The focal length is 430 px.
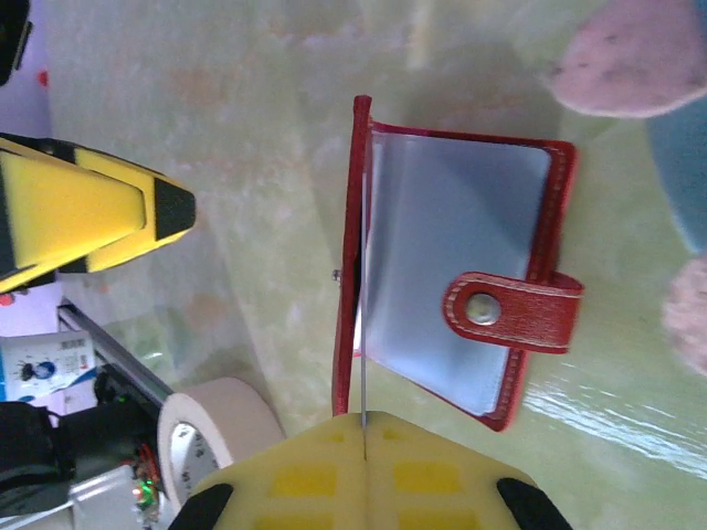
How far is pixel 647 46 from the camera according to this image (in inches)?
4.73

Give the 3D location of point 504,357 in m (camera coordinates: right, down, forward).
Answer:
(0.049, 0.030, 0.143)

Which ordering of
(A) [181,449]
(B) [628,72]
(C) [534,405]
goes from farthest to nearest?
(A) [181,449]
(C) [534,405]
(B) [628,72]

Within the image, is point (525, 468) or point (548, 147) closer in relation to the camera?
point (548, 147)

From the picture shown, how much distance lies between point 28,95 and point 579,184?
2.288 ft

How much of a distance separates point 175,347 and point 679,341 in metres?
0.35

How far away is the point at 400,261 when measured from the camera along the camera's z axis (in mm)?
161

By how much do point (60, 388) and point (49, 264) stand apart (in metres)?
0.48

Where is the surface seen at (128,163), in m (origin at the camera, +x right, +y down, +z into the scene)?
(-0.105, -0.047, 0.196)

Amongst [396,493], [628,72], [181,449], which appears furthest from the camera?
[181,449]

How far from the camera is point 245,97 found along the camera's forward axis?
0.840 feet

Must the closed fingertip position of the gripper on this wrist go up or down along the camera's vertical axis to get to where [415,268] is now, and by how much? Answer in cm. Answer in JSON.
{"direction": "up", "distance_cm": 3.5}

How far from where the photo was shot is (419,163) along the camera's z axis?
15.2 centimetres

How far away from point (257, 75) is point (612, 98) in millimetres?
188

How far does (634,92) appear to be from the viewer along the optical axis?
0.12 m

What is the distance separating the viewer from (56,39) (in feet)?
1.68

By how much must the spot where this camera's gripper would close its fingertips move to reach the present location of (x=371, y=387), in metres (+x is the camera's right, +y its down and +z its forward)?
(0.006, 0.022, 0.115)

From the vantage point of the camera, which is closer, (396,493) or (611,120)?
(396,493)

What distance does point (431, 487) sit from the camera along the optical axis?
66mm

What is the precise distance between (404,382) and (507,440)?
0.05 meters

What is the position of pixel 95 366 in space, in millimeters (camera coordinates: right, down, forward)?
(-326, 125, 532)

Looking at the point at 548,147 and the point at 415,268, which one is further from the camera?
the point at 415,268

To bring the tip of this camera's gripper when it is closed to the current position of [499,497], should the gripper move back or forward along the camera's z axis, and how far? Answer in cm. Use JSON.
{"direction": "back", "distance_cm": 3.5}

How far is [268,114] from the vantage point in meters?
0.24

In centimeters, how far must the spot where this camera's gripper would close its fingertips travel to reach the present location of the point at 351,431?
1.4

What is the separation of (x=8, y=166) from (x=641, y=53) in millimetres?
187

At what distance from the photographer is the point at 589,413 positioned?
141mm
